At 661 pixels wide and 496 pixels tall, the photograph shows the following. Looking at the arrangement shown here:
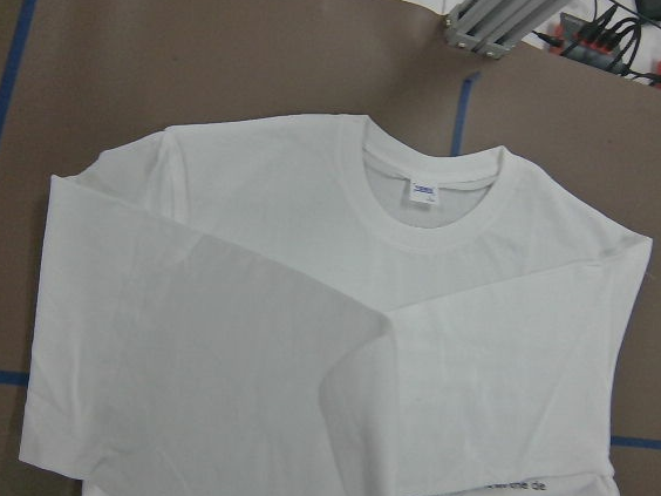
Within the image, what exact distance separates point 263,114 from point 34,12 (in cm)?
19.8

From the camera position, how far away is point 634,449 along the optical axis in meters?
0.570

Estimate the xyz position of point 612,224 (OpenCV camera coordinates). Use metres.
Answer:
(0.309, -0.026, 0.591)

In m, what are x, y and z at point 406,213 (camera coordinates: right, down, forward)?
(0.073, -0.033, 0.523)

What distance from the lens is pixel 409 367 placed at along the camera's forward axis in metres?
0.507

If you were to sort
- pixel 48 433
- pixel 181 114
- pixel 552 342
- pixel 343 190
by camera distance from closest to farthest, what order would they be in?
pixel 48 433
pixel 181 114
pixel 343 190
pixel 552 342

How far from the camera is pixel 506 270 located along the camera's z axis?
1.800 feet

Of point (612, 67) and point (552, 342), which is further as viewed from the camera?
point (612, 67)

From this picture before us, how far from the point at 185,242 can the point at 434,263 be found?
0.233 meters

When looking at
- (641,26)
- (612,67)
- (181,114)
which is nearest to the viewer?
(181,114)

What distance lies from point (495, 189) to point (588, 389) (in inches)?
9.08

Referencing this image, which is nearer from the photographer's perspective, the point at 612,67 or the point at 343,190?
the point at 343,190

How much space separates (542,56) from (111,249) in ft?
1.562

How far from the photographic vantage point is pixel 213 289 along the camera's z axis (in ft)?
1.466

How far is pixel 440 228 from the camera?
532 millimetres

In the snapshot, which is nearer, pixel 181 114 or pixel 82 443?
pixel 82 443

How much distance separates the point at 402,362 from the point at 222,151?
0.252m

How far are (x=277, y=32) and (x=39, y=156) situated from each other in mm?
231

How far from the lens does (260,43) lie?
19.72 inches

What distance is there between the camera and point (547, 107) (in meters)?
0.582

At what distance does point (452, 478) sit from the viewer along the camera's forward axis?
506 millimetres

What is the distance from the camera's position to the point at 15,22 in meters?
0.446

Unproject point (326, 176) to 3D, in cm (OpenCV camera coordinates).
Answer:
(-0.4, -6.6, 50.3)
